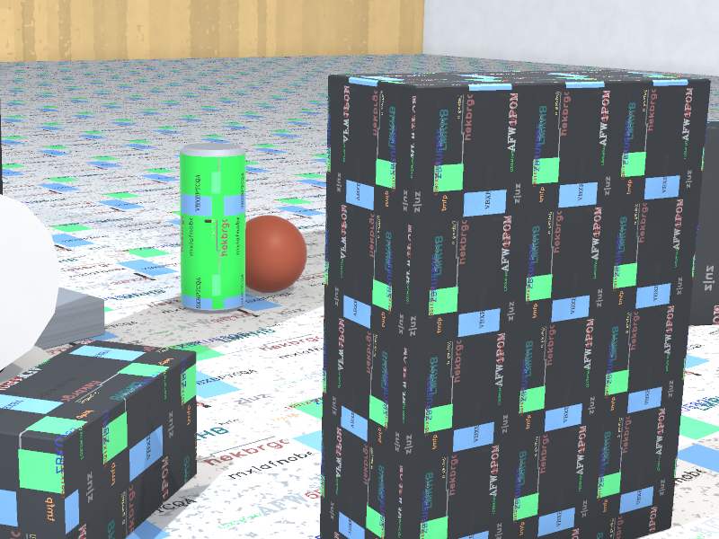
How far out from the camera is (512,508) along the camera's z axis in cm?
53.8

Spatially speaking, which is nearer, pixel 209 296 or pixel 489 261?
pixel 489 261

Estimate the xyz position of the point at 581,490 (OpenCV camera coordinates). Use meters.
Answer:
(0.104, 0.103, 0.559)

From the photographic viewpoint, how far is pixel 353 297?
519mm

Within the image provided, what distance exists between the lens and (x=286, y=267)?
101.9 cm

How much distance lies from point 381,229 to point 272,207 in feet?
3.208

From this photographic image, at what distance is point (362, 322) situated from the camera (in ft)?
1.687

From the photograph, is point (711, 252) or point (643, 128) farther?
point (711, 252)

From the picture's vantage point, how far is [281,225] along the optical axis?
3.365ft

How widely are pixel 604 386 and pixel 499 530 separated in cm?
8.2

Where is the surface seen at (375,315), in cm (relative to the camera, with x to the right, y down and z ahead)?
(0.7, 1.9, 50.5)

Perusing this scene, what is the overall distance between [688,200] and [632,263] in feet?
0.140

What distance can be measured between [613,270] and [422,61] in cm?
435.0

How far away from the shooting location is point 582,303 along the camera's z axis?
535 mm

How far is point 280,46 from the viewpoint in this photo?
16.067ft

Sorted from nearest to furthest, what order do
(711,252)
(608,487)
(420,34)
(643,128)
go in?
1. (643,128)
2. (608,487)
3. (711,252)
4. (420,34)

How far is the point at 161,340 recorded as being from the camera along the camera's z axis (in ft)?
2.948
